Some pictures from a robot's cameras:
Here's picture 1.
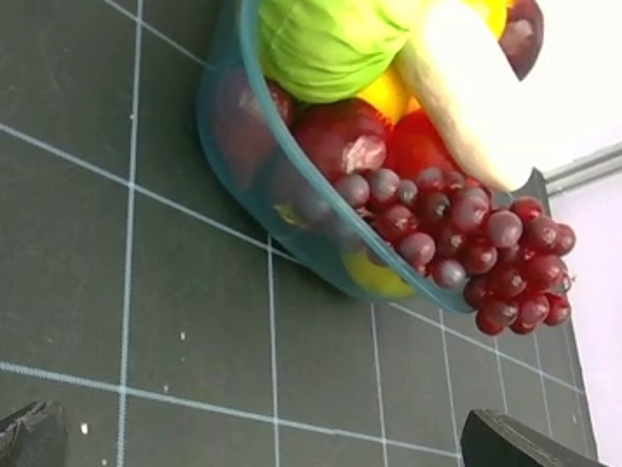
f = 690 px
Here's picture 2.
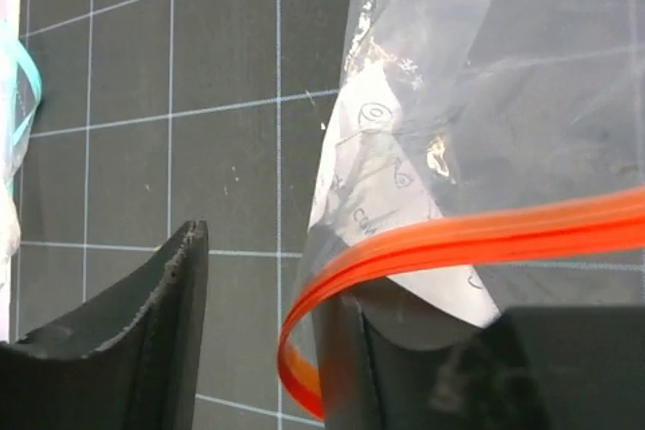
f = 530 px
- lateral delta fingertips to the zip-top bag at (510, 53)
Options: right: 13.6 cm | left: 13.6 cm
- right: 13.6 cm
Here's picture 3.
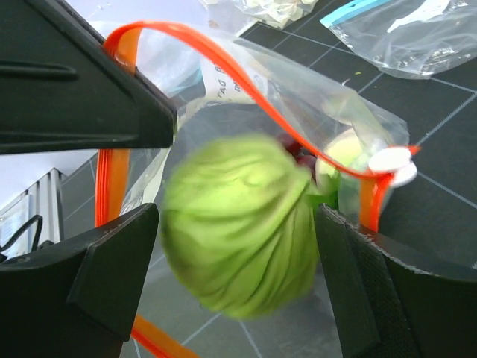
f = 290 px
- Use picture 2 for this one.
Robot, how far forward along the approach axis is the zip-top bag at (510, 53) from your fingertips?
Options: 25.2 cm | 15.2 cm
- 15.2 cm
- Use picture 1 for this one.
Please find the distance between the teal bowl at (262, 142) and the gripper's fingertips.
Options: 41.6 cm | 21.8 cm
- 21.8 cm
